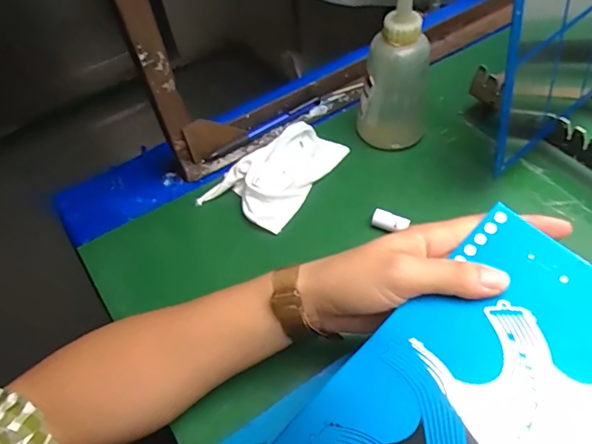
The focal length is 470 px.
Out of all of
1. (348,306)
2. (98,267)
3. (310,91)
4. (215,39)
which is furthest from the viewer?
(215,39)

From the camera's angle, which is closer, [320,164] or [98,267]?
[98,267]

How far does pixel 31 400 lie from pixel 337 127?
0.353 m

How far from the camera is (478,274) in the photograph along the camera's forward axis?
25.1 cm

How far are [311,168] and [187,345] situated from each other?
21.3 centimetres

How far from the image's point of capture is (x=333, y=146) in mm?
463

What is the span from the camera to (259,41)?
203.0cm

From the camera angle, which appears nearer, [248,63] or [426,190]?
[426,190]

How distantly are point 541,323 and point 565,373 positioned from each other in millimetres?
26

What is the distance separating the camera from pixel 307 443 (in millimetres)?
239

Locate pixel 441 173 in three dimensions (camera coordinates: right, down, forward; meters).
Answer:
(0.138, -0.047, 0.451)

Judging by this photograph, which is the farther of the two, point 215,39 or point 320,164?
point 215,39

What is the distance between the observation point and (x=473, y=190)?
0.439 m

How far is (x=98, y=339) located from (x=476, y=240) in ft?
0.813

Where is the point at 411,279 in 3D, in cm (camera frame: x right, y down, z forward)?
(6.2, 3.0, 25.3)

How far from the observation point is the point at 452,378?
0.237m

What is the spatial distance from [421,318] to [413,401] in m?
0.044

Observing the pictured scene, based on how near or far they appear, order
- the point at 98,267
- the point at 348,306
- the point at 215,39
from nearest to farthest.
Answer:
the point at 348,306 → the point at 98,267 → the point at 215,39

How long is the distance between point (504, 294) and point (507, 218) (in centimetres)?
4.6

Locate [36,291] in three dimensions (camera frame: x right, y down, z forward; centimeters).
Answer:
(-36.1, 9.7, 66.0)

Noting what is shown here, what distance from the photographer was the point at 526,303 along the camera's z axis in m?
0.249

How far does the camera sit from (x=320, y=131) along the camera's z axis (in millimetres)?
478

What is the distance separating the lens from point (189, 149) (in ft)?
1.500
